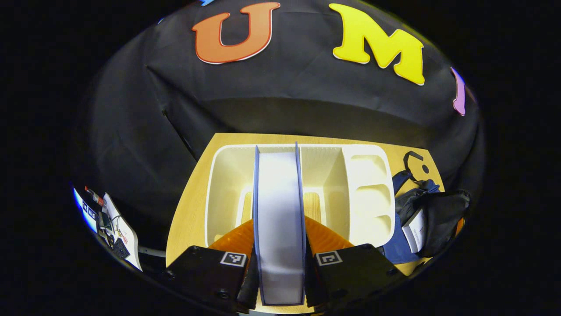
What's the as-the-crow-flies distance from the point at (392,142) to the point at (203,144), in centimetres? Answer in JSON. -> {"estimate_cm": 92.9}
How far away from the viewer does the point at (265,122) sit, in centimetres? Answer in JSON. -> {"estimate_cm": 48.5}
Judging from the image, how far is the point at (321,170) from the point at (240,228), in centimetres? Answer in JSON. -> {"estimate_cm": 23.0}
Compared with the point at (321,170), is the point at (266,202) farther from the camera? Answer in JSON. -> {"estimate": false}
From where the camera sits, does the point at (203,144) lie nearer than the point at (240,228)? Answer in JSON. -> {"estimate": false}
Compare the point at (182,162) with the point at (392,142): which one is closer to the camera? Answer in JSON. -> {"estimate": "point at (392,142)"}
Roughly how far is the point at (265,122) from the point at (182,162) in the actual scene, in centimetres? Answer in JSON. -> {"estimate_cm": 54.5}
